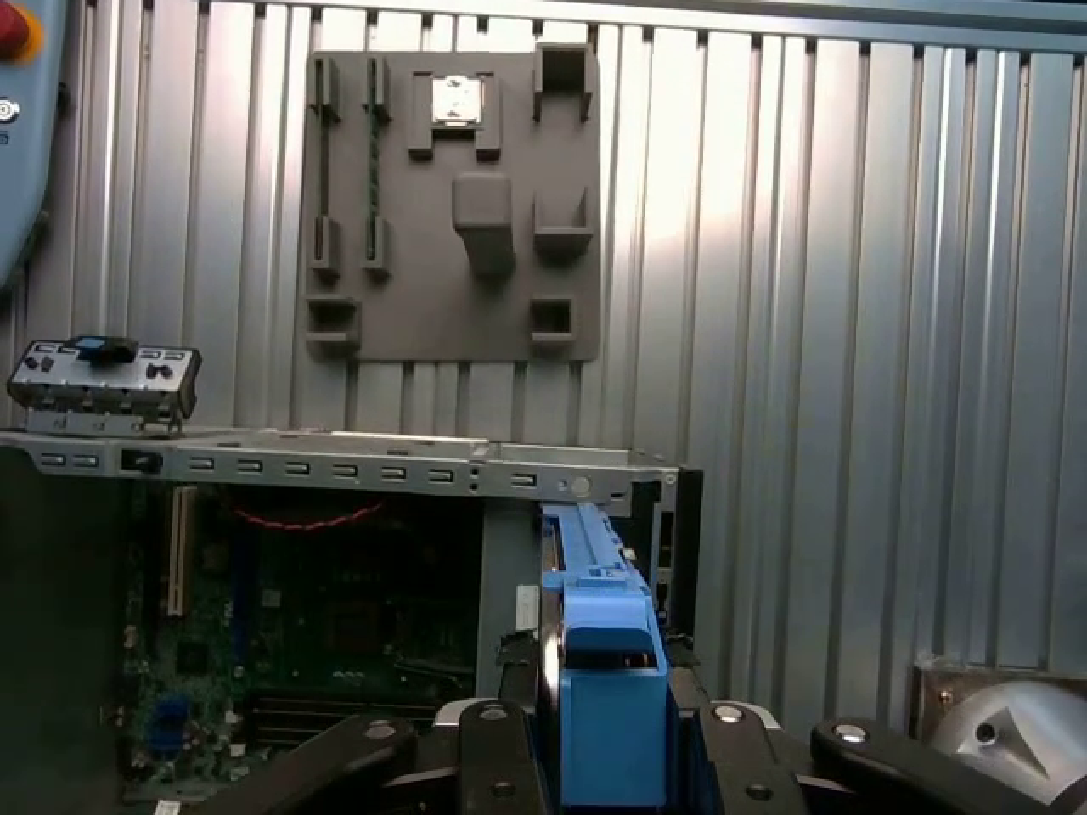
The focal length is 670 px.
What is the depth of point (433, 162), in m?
0.470
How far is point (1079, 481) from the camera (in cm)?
48.8
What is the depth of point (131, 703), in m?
0.458
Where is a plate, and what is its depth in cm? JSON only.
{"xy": [440, 321], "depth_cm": 47.3}
